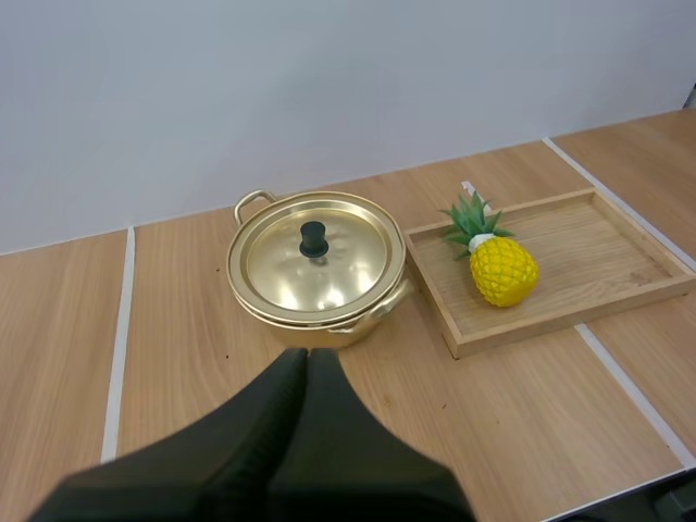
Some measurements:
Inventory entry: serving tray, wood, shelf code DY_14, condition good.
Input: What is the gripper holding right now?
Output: Nothing
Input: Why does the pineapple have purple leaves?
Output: Its leaves are green, not purple.
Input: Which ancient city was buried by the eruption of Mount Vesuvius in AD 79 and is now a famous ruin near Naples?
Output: Pompeii was buried by that eruption.
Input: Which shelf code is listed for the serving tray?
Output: DY_14
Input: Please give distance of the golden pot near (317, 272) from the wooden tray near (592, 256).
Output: 31.0 centimeters
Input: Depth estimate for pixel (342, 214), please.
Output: 44.3 centimeters
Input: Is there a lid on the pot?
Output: Yes, the pot is covered with a lid.
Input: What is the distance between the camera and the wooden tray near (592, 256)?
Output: 46.7 centimeters
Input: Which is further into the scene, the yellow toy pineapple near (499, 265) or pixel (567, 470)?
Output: the yellow toy pineapple near (499, 265)
